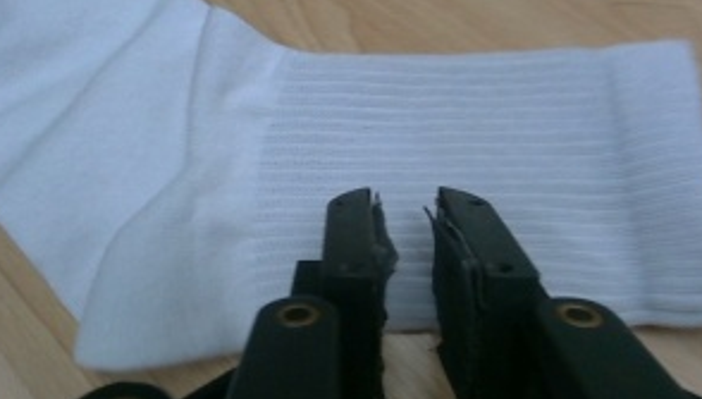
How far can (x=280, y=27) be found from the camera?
0.154 meters

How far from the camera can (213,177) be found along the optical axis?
0.422 ft

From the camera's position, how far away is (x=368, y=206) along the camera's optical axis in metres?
0.092

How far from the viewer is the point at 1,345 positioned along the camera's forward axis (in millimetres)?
122

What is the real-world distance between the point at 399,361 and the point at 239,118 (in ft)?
0.238

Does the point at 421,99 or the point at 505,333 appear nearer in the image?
the point at 505,333

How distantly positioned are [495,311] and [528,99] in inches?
3.15

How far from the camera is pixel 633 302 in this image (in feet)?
0.361

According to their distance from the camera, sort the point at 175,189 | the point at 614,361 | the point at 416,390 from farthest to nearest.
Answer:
the point at 175,189
the point at 416,390
the point at 614,361

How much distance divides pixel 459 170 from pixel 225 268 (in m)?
0.060

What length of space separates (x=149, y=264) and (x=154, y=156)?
0.029 metres

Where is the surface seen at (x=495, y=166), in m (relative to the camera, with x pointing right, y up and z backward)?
(0.036, 0.008, -0.128)

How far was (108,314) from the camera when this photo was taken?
11.9 centimetres

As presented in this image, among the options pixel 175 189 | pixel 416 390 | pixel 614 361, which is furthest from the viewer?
pixel 175 189

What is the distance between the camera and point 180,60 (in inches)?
5.75

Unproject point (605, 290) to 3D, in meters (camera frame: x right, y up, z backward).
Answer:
(0.055, -0.020, -0.112)

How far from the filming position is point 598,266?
114 millimetres

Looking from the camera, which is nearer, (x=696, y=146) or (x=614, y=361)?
(x=614, y=361)

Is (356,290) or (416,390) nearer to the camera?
(356,290)

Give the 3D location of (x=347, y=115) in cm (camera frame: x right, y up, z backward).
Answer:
(-0.1, 2.2, -13.6)

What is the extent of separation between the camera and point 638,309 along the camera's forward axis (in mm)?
109

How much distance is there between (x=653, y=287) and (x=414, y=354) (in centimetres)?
5.4
